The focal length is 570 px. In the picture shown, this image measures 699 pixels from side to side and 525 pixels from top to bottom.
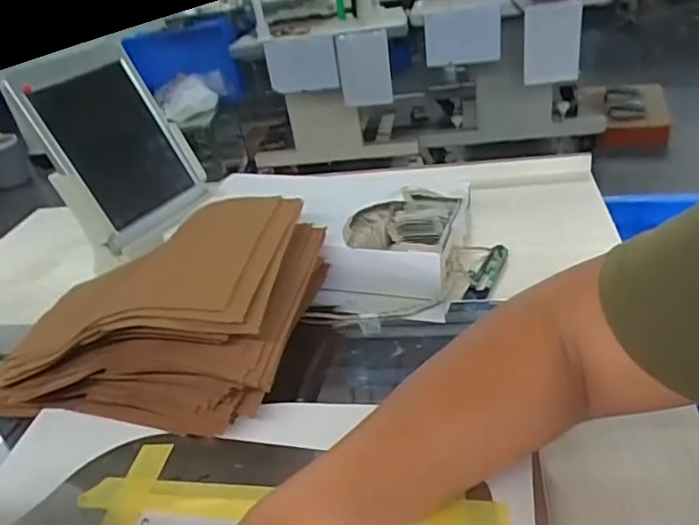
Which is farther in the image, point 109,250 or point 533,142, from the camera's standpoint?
point 533,142

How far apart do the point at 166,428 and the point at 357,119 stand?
2.350 metres

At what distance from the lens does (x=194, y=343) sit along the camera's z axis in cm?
41.4

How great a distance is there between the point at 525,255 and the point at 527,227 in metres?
0.124

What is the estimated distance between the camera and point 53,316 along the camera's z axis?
582mm

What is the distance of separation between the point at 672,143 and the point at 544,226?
2.262 m

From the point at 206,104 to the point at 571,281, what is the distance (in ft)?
7.924

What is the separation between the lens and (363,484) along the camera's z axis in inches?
11.99

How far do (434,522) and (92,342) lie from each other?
0.277 metres

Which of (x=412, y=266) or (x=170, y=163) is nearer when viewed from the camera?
(x=412, y=266)

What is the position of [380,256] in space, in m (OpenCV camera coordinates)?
(0.029, -0.006, 0.534)

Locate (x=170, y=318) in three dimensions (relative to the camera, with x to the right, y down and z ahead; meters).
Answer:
(-0.132, 0.041, 0.421)

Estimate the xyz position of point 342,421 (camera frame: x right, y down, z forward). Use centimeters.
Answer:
(-0.5, 11.6, 41.5)

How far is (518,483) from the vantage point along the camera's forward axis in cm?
34.5

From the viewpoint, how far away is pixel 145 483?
0.397m

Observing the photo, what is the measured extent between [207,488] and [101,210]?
36.8 cm

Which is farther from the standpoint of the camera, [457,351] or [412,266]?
[412,266]

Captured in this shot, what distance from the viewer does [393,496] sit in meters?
0.306

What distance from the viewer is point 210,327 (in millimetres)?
414

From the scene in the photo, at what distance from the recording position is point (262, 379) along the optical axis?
0.409 m

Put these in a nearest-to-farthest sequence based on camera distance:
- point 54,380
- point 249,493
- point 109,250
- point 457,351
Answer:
1. point 457,351
2. point 249,493
3. point 54,380
4. point 109,250

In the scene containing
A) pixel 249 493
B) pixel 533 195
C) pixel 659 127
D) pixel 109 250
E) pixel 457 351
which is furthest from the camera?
pixel 659 127

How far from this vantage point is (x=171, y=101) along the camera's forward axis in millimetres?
2626
